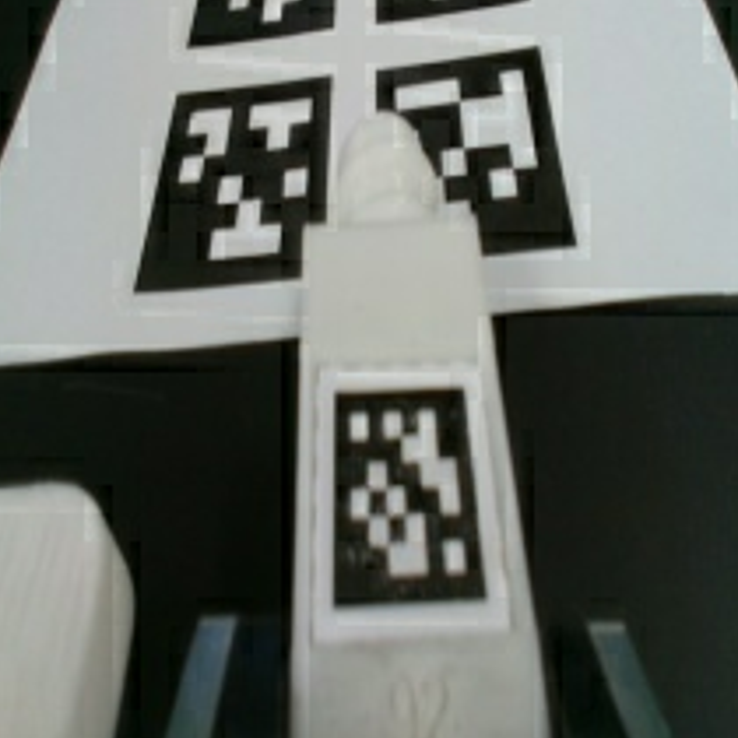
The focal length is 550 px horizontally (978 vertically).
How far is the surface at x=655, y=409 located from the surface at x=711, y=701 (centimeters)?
3.4 cm
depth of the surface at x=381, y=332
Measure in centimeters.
8.8 cm
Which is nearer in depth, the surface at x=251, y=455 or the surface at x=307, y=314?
the surface at x=307, y=314
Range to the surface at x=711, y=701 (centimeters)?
9.2 cm
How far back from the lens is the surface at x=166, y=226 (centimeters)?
14.9 cm
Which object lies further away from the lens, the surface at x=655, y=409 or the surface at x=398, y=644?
the surface at x=655, y=409
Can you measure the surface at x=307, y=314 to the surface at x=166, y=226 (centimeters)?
7.4 cm
